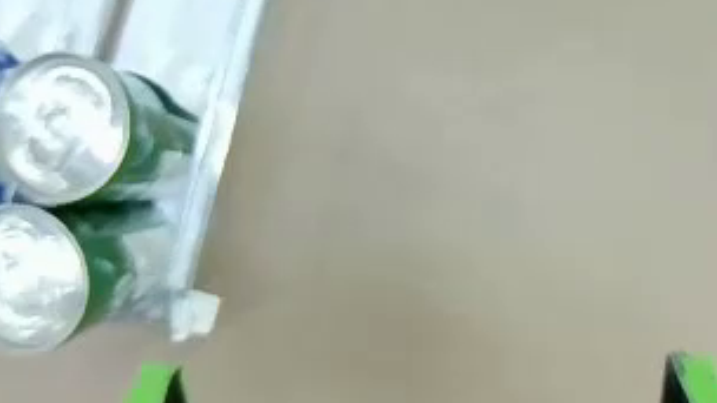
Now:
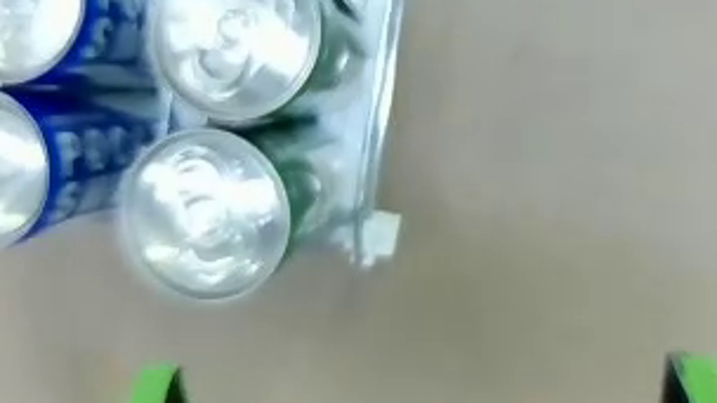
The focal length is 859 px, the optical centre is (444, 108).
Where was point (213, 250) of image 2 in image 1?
[26, 308]
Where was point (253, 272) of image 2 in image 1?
[55, 331]
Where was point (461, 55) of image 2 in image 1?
[286, 157]
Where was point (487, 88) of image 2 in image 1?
[306, 189]
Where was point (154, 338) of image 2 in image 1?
out of view
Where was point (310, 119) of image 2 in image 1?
[140, 203]
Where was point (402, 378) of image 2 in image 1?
out of view
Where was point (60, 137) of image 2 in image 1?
out of view
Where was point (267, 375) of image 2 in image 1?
out of view
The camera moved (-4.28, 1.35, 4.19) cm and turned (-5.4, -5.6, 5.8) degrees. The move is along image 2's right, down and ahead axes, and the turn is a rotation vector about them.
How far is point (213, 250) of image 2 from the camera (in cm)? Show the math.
Match in image 1: (26, 308)
Lens distortion: too large to triangulate
Depth ≈ 24.0 cm
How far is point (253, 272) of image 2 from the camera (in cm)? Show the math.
Match in image 1: (55, 331)
Lens distortion: too large to triangulate
Depth ≈ 24.1 cm
